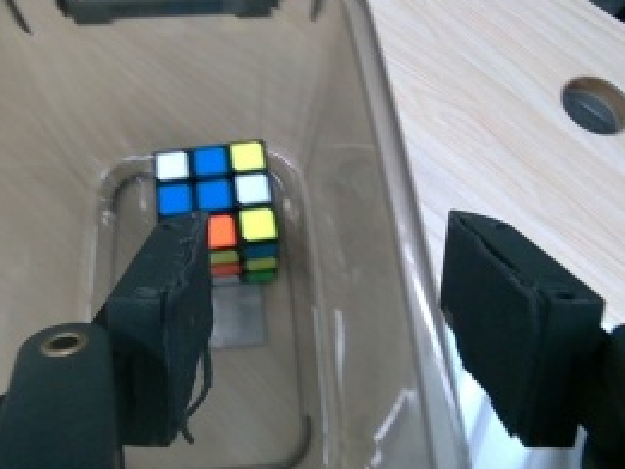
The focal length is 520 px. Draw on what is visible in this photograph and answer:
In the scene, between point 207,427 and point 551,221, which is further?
point 551,221

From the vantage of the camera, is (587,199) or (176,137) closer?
(176,137)

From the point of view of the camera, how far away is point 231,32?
24.5 centimetres

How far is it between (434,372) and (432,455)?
2.2 cm

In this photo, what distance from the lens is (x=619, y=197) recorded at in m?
0.340

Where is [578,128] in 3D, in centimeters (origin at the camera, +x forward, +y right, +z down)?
(35.9, 18.0, -7.3)

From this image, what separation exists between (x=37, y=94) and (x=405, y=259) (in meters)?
0.192

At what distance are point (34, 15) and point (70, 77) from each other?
39 millimetres

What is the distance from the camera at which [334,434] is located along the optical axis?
0.268m

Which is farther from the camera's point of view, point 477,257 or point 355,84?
point 355,84

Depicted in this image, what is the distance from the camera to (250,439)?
0.262m

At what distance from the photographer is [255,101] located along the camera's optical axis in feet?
0.948

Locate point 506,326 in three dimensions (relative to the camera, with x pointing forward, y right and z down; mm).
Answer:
(81, 29, 14)

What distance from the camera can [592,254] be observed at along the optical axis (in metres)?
0.322

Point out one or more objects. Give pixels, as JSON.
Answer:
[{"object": "cube", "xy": [219, 209]}]

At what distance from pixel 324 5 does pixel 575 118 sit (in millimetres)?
229

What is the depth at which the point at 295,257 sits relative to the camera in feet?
0.984

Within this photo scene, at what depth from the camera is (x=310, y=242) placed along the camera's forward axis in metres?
0.306
